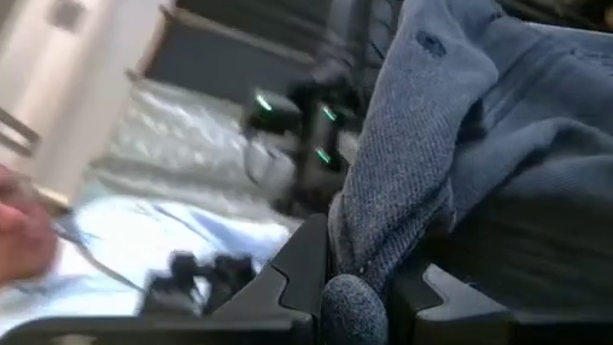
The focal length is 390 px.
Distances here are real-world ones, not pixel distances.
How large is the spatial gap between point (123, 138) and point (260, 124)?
1622mm

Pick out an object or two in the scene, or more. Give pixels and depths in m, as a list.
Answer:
- knit hat [357, 303]: 0.073 m

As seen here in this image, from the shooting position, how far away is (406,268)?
0.073 metres

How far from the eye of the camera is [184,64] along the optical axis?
2.184 metres

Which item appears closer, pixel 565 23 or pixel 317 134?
pixel 565 23

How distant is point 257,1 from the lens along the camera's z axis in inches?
94.76

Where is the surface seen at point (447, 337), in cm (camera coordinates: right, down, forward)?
(1.8, 2.2, 5.1)

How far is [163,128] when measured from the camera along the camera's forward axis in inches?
77.35

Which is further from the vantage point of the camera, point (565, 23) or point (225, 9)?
point (225, 9)

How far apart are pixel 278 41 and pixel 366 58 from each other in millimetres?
2043

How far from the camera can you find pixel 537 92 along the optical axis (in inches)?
6.26

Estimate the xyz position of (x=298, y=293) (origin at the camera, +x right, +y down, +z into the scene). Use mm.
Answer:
(-1, 20, 63)

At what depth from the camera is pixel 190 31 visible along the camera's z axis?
2.297 m

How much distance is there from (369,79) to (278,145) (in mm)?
151

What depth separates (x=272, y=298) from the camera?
62 mm

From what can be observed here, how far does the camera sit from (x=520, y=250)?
0.505ft

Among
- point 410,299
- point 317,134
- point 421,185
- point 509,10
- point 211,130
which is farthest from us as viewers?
point 211,130

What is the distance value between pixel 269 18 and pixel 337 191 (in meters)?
2.220
